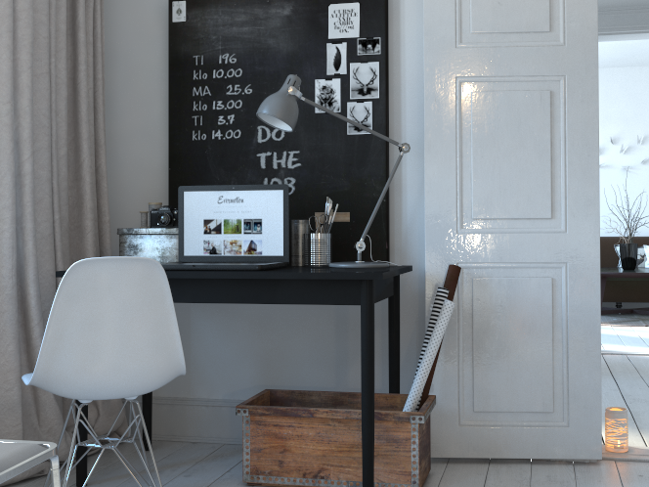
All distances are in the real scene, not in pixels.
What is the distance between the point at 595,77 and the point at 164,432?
7.59 feet

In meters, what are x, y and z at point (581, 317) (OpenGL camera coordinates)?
(0.98, -0.28, -3.29)

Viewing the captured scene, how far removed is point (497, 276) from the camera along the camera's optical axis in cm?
332

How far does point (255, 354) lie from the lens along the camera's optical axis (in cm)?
370

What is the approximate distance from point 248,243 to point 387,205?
60cm

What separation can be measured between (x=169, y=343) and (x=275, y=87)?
56.1 inches

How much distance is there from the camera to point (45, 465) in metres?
3.23

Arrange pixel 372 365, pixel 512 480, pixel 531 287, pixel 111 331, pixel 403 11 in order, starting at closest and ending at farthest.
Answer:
1. pixel 111 331
2. pixel 372 365
3. pixel 512 480
4. pixel 531 287
5. pixel 403 11

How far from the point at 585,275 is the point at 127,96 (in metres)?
2.09

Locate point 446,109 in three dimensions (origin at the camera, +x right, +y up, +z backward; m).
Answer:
(0.47, 0.52, -3.32)

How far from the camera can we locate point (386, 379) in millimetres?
3562

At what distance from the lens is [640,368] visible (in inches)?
221

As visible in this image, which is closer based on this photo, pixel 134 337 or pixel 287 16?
pixel 134 337

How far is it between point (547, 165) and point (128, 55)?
188cm

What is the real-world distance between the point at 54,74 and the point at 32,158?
15.9 inches

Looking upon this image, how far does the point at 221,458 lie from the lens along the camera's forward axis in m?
3.47

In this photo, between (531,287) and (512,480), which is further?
(531,287)

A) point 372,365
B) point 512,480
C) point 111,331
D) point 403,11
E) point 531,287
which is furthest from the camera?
point 403,11

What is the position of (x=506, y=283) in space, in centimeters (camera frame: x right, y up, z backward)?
(70, -15, -331)

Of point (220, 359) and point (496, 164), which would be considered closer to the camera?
point (496, 164)

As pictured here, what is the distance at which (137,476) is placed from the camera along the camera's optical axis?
322cm

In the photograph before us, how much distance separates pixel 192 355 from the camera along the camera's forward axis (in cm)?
377

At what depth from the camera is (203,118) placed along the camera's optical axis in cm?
369
